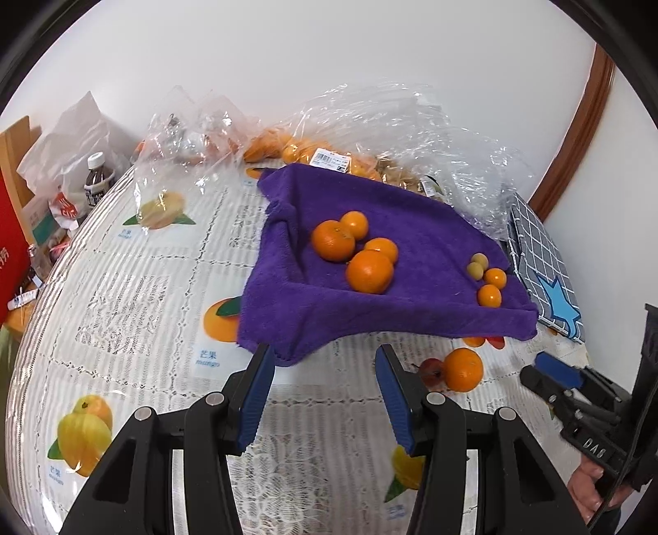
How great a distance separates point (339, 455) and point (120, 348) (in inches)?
6.89

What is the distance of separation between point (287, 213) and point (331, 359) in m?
0.128

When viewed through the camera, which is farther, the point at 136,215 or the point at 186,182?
the point at 186,182

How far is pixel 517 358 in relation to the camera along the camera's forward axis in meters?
0.241

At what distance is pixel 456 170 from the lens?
370mm

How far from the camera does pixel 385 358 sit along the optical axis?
0.104 m

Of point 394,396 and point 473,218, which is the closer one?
point 394,396

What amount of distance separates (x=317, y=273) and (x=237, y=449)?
7.26 inches

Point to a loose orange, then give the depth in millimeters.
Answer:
[463,369], 181 millimeters

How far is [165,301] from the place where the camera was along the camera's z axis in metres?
0.175

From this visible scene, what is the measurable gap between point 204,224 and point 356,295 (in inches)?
6.92

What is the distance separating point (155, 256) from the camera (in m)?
0.198

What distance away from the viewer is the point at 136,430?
0.173 ft

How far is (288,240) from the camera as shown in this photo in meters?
0.210

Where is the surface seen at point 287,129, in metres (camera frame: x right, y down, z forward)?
(-0.063, -0.258, 0.359)

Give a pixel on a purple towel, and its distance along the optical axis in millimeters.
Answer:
(411,231), 334 millimeters

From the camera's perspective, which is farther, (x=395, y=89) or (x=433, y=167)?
(x=433, y=167)

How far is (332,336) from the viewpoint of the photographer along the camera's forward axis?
0.198m

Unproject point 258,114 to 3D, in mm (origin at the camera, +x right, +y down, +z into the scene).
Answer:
(-125, -322, 384)
